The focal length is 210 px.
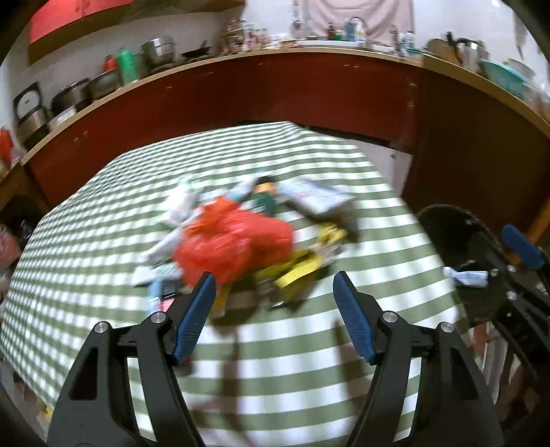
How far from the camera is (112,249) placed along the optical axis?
0.686 ft

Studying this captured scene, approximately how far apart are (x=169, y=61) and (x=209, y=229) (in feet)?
5.865

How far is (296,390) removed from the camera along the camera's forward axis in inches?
4.22

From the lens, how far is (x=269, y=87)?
1.535 meters

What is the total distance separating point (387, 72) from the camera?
1.035m

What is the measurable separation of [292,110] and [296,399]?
1863 millimetres

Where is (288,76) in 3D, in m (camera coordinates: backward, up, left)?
(-1.397, 1.165, -0.102)

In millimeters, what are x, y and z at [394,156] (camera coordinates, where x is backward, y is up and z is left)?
(-1363, 498, -887)

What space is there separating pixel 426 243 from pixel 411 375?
0.418 feet

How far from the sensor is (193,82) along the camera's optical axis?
1.226 metres

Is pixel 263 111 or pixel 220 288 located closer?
pixel 220 288

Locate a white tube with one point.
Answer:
(471, 277)

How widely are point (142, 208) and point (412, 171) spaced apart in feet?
2.151

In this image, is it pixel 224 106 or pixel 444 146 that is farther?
pixel 224 106

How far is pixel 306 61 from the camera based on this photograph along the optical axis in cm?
124.4

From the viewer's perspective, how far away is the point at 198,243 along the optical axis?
5.45 inches

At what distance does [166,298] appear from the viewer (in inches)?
6.04

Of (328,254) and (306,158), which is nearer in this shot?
(328,254)

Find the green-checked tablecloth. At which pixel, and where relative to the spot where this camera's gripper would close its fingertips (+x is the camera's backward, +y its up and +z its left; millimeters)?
(309,378), offset (18, -69, -22)
